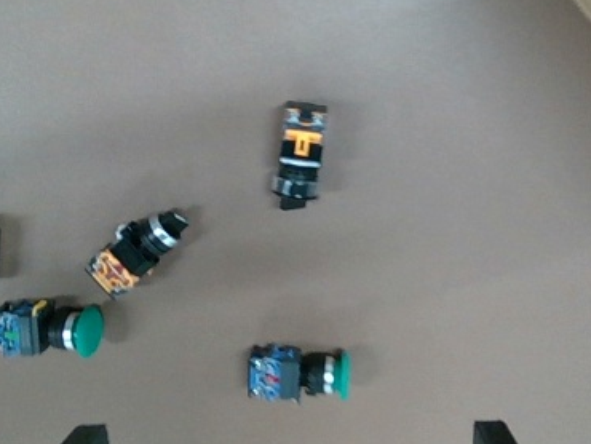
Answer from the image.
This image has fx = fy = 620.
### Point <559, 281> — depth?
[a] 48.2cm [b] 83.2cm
a

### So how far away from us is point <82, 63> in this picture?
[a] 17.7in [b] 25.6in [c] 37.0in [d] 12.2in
a

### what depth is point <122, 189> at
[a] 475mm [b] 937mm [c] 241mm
a

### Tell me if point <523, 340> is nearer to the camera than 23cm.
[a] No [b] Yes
a

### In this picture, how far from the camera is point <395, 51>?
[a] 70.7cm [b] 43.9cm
b

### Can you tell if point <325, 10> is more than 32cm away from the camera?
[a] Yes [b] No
a

